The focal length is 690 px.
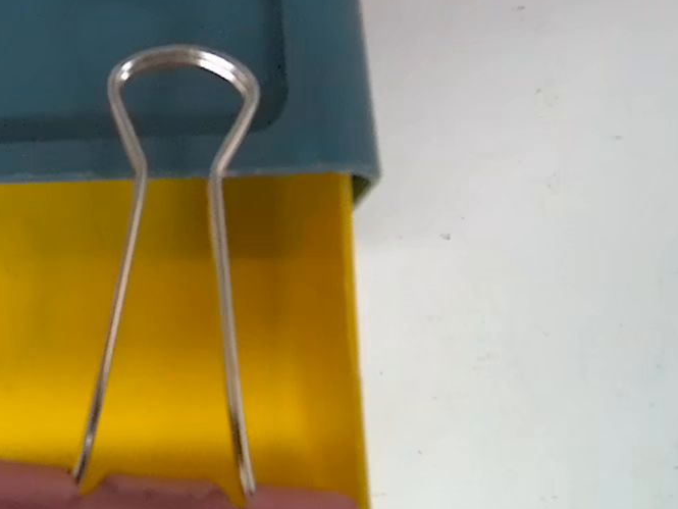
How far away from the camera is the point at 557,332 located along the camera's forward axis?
34.9 centimetres

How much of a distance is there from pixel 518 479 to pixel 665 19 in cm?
22.0

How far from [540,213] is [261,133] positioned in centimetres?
27.3

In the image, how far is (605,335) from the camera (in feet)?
1.16

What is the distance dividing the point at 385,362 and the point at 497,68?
14.7 cm

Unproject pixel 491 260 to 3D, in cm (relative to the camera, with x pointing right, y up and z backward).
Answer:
(6.4, -0.1, -35.0)

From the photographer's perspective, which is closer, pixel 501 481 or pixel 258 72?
pixel 258 72

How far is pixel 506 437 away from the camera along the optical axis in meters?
0.34

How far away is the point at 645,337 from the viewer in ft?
1.17

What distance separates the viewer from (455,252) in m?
0.35

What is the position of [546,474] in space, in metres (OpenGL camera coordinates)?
(0.081, -0.086, -0.337)

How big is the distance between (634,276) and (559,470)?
0.09 m

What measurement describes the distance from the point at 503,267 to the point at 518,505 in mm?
95

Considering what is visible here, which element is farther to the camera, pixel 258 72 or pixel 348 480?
pixel 348 480

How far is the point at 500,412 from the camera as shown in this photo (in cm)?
33.8

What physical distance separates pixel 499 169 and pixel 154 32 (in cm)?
27.2

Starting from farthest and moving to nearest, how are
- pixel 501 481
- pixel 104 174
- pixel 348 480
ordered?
1. pixel 501 481
2. pixel 348 480
3. pixel 104 174

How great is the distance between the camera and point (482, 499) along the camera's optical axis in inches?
12.97

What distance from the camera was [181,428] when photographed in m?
0.16

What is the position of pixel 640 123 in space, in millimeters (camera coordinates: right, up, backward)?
(134, 60, -375)

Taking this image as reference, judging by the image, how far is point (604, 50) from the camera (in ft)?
1.24

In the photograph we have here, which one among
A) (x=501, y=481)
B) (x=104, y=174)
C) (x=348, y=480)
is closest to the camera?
(x=104, y=174)
